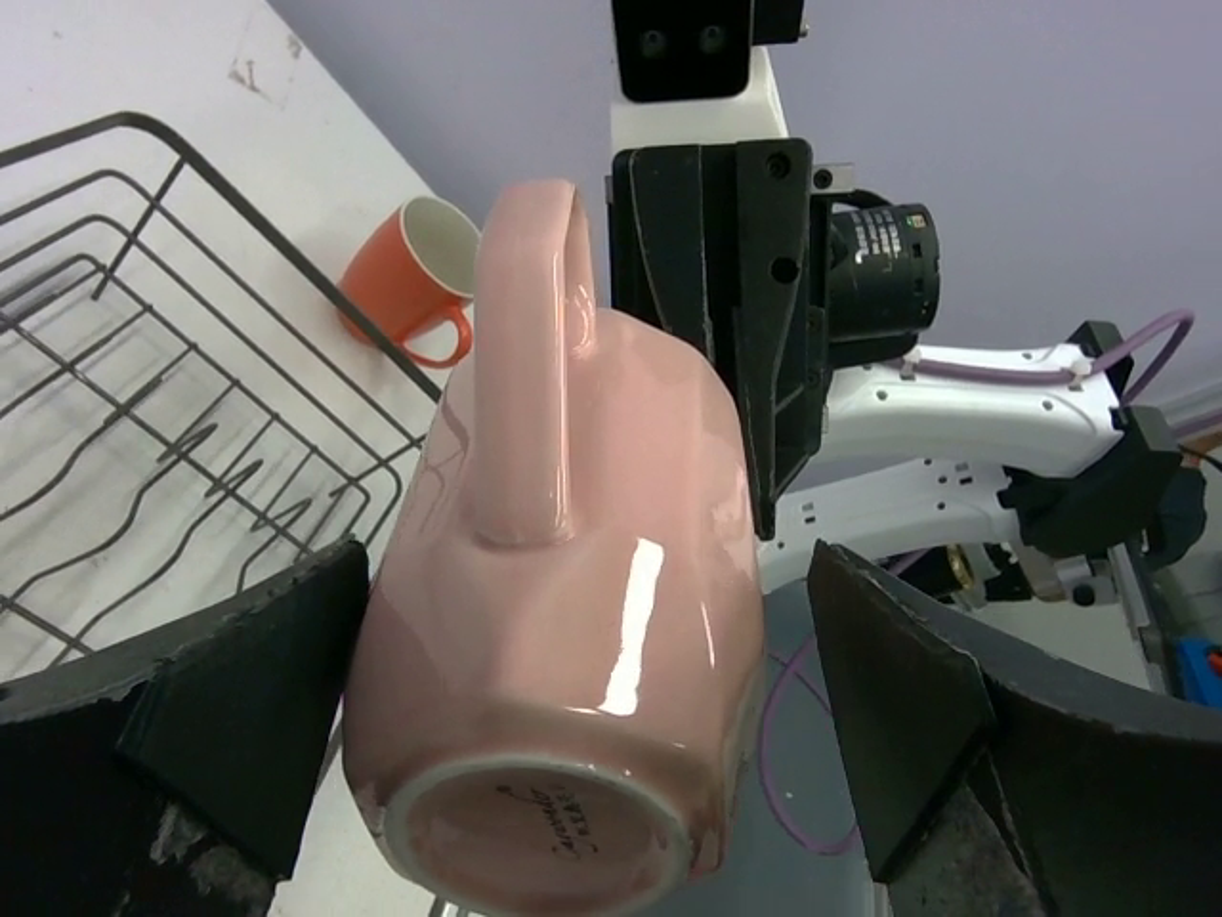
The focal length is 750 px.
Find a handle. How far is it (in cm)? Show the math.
Position in the image: (531, 262)
Opposite edges: (474, 362), (568, 362)
Apparent span = 568 - 474 = 94 px
Physical span: about 1.4 cm
Depth = focal length * physical span / apparent span = 750 * 1.4 / 94 = 11.2 cm
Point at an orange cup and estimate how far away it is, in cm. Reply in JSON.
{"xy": [409, 277], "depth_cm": 50.7}
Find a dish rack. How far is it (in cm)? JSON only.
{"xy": [197, 425], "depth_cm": 44.5}
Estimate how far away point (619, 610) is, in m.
0.11
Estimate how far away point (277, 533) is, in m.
0.46
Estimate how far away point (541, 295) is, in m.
0.11
